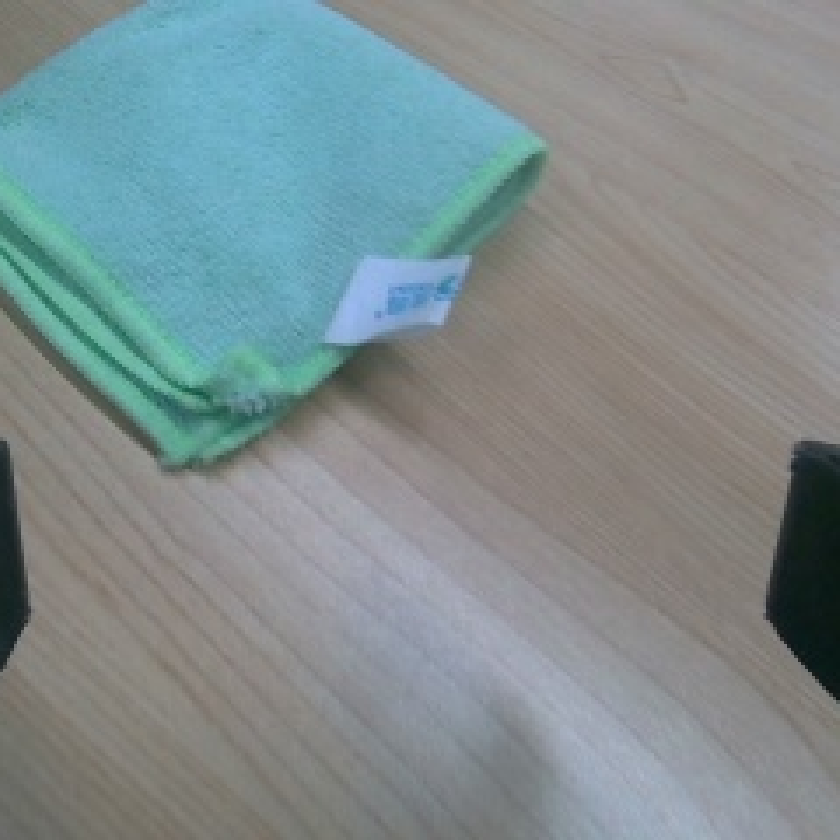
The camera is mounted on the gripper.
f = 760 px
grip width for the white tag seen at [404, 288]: 2.6cm
